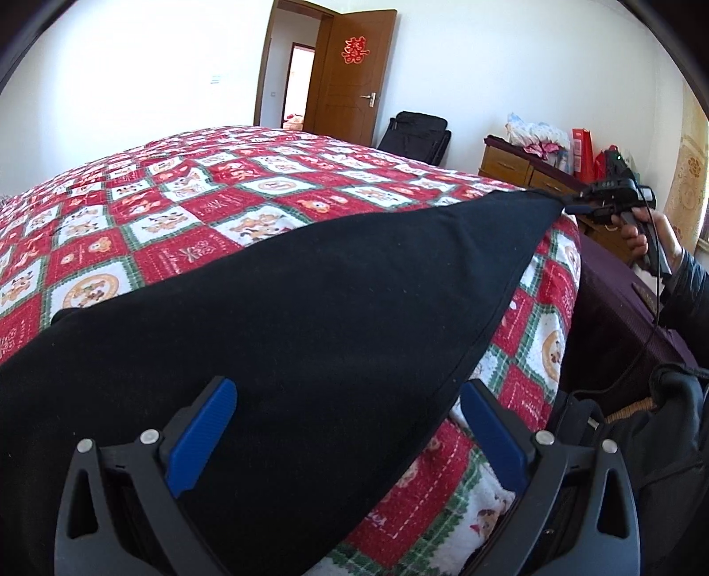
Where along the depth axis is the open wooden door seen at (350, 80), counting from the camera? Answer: around 2.050 meters
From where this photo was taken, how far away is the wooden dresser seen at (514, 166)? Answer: around 1.237 meters
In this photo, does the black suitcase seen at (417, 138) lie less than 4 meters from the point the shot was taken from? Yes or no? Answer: yes
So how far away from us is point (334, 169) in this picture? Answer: around 0.503 meters
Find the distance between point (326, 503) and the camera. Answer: around 0.081 meters
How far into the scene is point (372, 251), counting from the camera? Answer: around 0.194 meters
